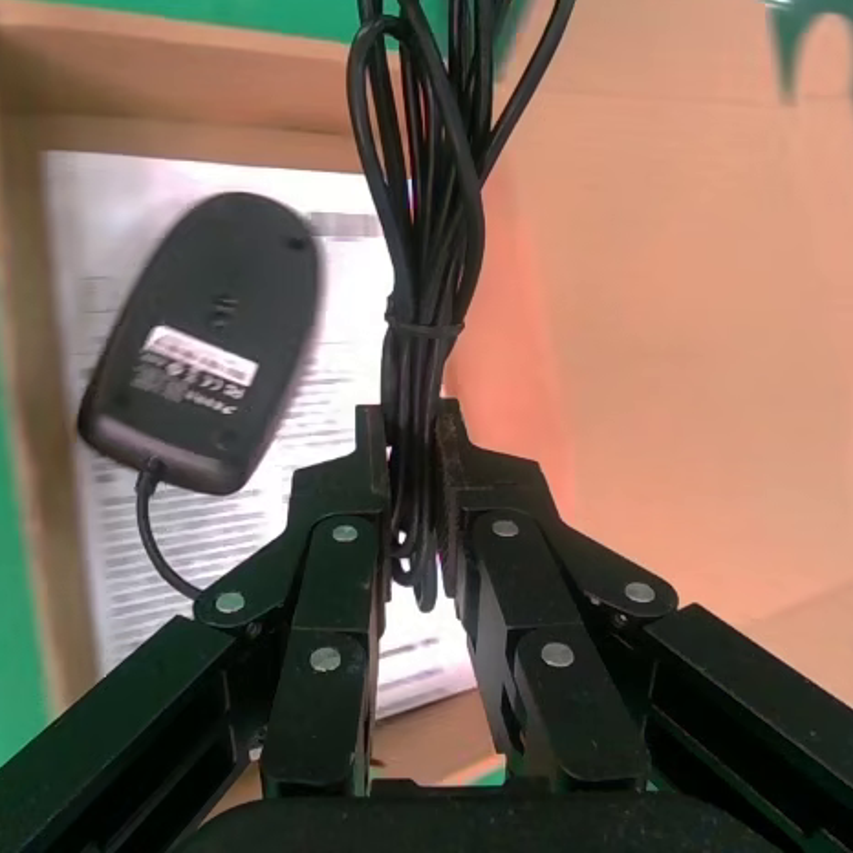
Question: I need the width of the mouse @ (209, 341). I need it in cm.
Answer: About 6.0 cm.

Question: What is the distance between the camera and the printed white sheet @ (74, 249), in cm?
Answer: About 26.3 cm.

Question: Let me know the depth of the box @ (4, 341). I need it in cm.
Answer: About 23.5 cm.

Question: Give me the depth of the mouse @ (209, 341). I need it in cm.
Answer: About 25.8 cm.

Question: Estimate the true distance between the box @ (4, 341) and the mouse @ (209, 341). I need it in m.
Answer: About 0.061 m.

